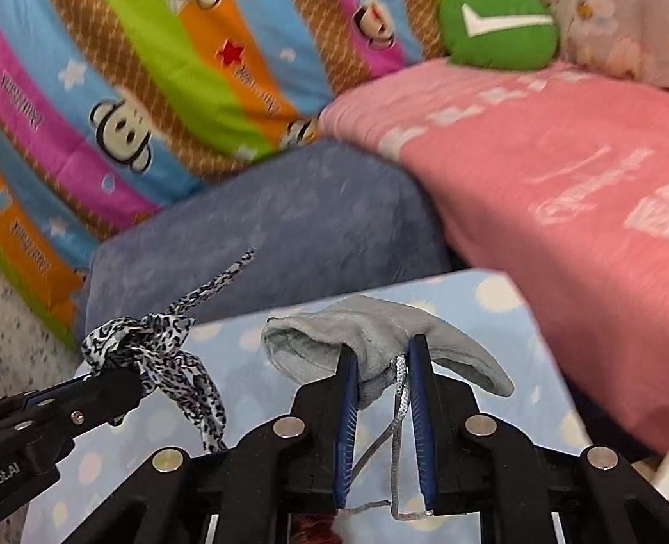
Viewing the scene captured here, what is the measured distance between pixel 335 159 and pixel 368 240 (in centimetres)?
25.2

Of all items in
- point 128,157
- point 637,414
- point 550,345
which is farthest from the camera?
point 128,157

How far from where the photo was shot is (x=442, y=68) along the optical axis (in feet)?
3.29

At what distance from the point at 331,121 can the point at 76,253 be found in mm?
753

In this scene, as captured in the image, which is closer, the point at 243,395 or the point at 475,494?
the point at 475,494

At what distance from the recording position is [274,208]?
78.7 centimetres

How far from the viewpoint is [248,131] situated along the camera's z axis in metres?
0.91

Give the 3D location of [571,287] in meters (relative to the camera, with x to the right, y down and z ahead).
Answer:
(0.285, 0.022, 0.419)

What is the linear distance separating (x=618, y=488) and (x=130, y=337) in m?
0.17

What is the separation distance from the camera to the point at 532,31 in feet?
2.85

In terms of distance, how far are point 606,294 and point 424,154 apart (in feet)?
1.36

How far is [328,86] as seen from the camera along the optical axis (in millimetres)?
969

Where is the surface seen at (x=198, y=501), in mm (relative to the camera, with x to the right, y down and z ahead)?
(-29, 47, 69)

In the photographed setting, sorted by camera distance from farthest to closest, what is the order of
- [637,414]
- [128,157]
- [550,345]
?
[128,157] → [550,345] → [637,414]

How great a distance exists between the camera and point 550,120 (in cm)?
63.6

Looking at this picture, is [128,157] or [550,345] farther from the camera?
[128,157]

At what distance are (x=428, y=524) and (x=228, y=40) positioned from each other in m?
0.94

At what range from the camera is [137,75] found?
0.71 meters

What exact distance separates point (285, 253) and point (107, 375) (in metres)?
0.55

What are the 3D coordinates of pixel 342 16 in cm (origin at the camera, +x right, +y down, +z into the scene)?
(0.3, -63.6, 85.0)

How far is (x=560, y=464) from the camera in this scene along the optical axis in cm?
6.6

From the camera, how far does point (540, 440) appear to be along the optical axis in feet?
0.94

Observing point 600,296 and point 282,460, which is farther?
point 600,296
